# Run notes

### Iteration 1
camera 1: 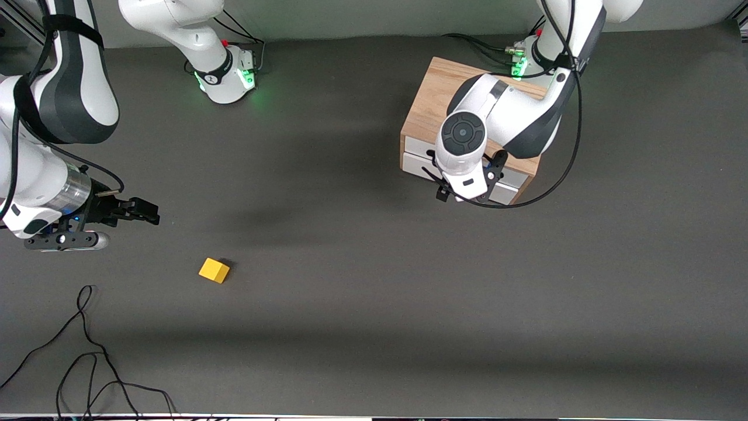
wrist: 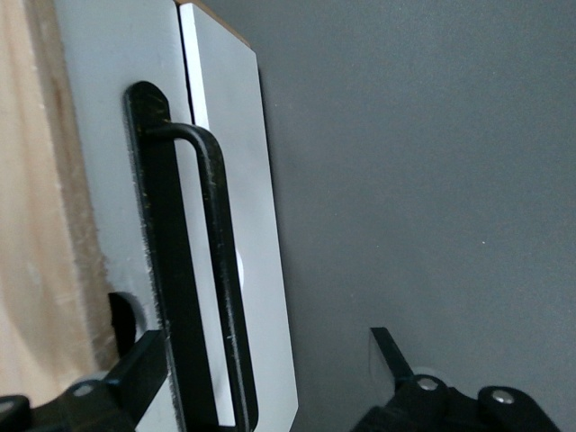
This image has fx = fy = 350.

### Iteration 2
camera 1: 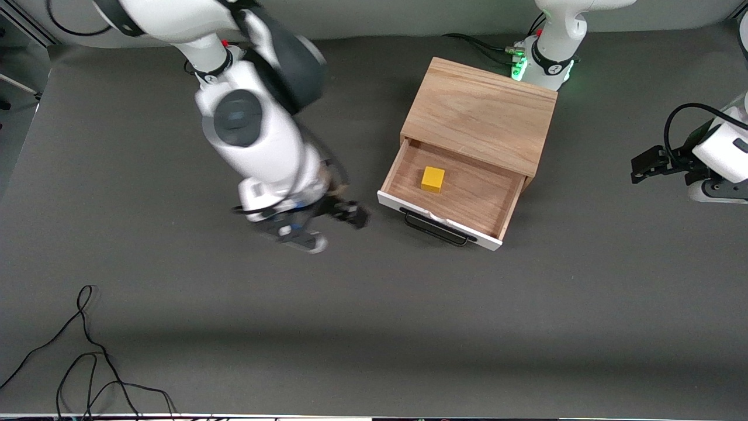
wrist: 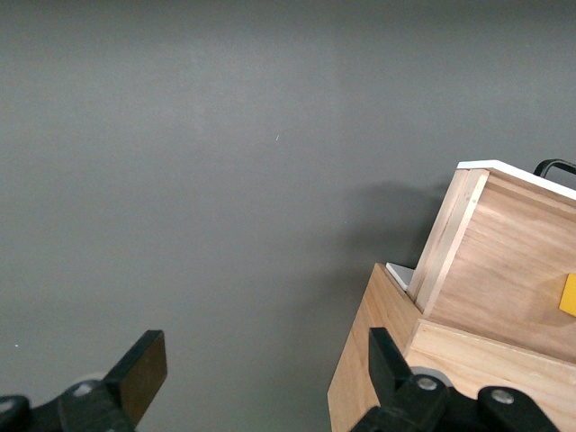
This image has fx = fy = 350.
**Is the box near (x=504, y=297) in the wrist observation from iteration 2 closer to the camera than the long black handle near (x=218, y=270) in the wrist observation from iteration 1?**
no

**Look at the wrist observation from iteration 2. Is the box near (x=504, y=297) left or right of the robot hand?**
right

